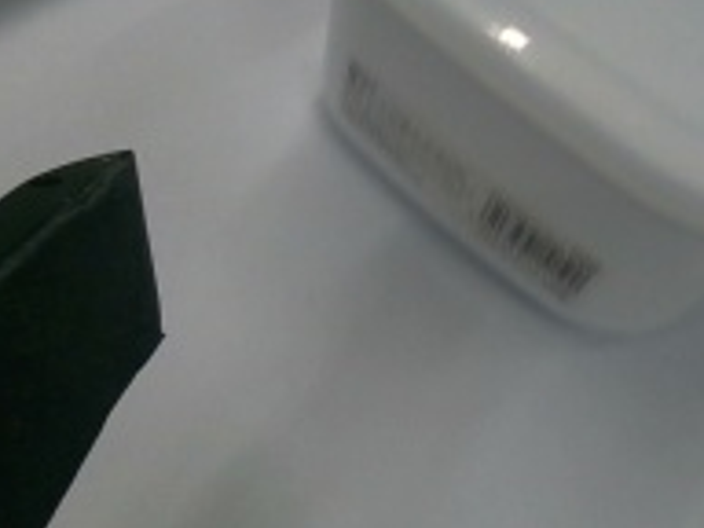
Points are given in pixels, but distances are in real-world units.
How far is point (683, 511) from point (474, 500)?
0.045 meters

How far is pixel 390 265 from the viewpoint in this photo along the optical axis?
0.181 meters

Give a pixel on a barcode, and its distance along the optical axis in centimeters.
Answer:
[537, 243], 16.5 centimeters

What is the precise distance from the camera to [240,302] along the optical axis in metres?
0.171

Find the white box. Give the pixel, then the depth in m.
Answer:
[632, 9], 0.145 m

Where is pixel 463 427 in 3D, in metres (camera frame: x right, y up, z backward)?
(0.023, -0.033, -0.165)

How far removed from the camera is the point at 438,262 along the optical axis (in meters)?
0.183

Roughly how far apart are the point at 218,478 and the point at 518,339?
0.070 metres

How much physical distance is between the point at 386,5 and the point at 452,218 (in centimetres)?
5.3

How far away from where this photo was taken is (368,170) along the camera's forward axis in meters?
0.193

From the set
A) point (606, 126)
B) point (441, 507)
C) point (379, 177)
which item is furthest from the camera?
point (379, 177)

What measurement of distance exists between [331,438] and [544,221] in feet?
0.198

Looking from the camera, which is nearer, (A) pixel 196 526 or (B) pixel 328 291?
(A) pixel 196 526

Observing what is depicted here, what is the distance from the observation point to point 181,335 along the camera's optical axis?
0.544 ft

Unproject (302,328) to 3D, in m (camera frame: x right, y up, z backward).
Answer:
(-0.010, -0.013, -0.170)

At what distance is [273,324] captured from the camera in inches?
6.69

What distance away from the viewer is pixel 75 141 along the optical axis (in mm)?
184

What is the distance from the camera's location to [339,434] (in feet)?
0.527

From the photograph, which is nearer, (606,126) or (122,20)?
(606,126)
